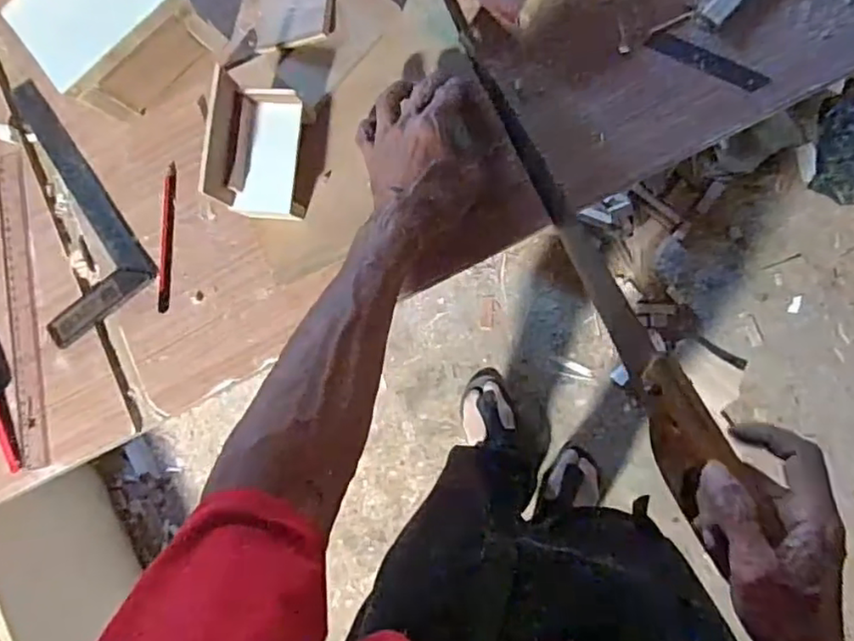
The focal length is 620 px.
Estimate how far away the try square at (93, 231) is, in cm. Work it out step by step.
Edge pixels: (28, 82), (71, 346)
True span parallel to the image plane ≈ 25.9 cm
Span in the image = √((71 − 28)² + (346 − 82)²) = 267 px
Distance = focal length × true span / span in the image = 620 × 25.9 / 267 = 60.1 cm
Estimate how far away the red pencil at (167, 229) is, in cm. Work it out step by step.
Edge pixels: (170, 163), (163, 313)
True span parallel to the image plane ≈ 14.0 cm
Span in the image = √((170 − 163)² + (313 − 163)²) = 150 px
Distance = focal length × true span / span in the image = 620 × 14.0 / 150 = 57.9 cm
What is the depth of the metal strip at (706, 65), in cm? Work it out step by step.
Edge pixels: (650, 35), (765, 86)
True span parallel to the image plane ≈ 10.6 cm
Span in the image = √((765 − 650)² + (86 − 35)²) = 126 px
Distance = focal length × true span / span in the image = 620 × 10.6 / 126 = 52.2 cm
